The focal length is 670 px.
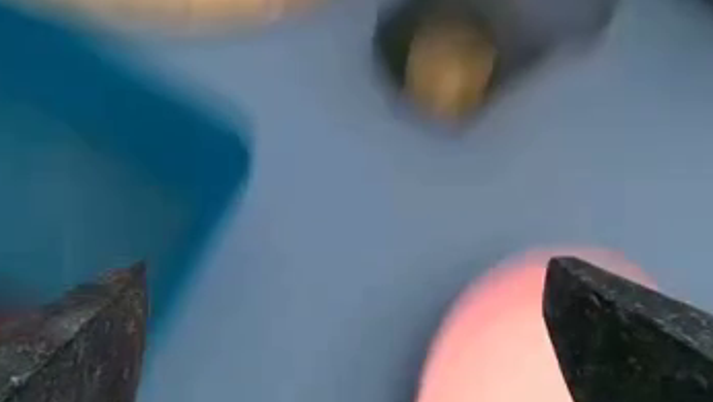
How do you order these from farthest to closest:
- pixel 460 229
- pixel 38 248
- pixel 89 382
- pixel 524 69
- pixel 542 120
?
pixel 542 120
pixel 460 229
pixel 524 69
pixel 38 248
pixel 89 382

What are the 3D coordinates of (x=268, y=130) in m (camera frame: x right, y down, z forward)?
(-0.046, -0.036, 0.341)

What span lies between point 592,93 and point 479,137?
10.0 cm

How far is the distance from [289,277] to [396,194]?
7.7 cm

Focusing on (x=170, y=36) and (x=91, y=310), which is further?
(x=170, y=36)

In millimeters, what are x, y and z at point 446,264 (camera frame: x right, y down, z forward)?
(47, 34, 364)

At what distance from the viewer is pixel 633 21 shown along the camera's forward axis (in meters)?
0.481

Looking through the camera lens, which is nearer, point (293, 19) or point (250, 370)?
point (250, 370)

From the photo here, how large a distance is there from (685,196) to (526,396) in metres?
0.188

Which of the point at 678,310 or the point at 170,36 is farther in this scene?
the point at 170,36

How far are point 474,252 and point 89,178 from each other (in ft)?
0.674

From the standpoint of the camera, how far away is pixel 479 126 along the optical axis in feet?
1.307

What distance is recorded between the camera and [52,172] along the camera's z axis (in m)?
0.286

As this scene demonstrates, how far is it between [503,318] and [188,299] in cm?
16.7

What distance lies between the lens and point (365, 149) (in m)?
0.363

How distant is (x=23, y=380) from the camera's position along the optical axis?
62mm

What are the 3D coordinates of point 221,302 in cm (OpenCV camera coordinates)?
(-6.3, 4.6, 30.7)

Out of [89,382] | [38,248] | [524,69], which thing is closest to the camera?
[89,382]

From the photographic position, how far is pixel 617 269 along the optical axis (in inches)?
16.23

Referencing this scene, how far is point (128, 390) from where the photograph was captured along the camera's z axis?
0.298 ft

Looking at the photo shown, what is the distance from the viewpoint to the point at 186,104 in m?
0.255

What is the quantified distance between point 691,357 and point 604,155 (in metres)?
0.379

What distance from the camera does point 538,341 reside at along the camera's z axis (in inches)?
14.59
